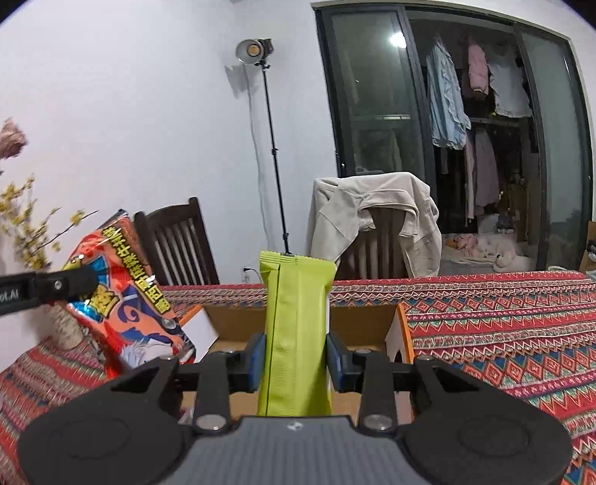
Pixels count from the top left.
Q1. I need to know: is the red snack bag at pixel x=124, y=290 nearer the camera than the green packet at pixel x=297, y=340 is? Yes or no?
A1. no

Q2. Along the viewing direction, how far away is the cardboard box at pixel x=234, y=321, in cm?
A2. roughly 44.9 cm

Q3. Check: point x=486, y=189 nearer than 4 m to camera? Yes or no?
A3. yes

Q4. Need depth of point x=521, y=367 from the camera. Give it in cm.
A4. roughly 27.2 cm

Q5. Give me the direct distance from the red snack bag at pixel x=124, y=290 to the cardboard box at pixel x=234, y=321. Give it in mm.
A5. roughly 275 mm

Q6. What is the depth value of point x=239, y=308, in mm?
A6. roughly 442 mm

